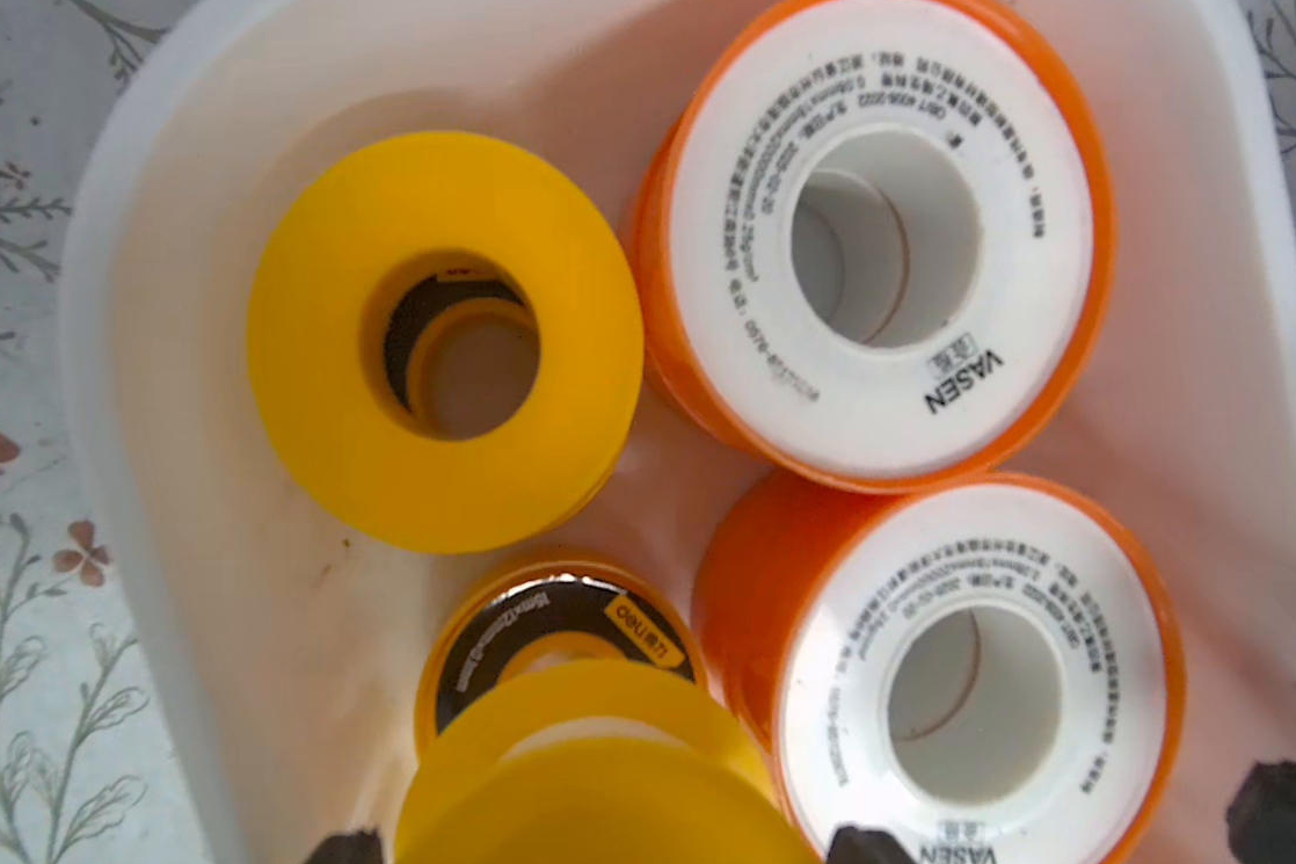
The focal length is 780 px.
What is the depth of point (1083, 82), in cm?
12.5
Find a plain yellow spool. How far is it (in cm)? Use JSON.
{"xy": [428, 204], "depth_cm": 11.3}
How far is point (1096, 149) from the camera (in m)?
0.12
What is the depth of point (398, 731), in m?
0.15
